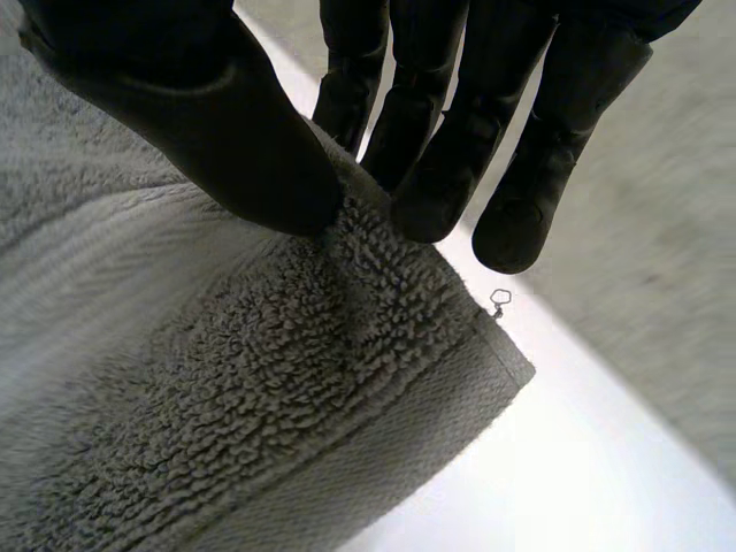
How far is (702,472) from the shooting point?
0.502 meters

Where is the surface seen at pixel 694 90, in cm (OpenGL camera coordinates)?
(33.0, 18.2, -44.8)

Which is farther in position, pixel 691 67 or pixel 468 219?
pixel 468 219

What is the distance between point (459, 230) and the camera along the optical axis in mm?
582

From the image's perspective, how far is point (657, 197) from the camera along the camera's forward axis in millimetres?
481

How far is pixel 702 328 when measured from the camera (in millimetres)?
479

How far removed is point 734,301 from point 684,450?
0.592 ft

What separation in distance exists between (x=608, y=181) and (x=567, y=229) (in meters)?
0.069

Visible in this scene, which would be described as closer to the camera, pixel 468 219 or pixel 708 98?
pixel 708 98

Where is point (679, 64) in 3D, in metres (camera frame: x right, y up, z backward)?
(0.317, 0.209, -0.451)

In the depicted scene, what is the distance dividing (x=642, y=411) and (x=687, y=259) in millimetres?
180

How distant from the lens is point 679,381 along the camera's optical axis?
1.636 feet

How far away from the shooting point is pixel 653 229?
48.7 centimetres

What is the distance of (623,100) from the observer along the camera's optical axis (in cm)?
48.2

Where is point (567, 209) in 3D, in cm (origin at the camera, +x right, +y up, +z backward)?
(24.0, 7.4, -53.3)

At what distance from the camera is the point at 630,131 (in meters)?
0.484

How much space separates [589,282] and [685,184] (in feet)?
0.462

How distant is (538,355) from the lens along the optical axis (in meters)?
0.491

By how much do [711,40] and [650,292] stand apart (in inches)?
10.06

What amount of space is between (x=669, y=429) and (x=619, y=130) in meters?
0.341
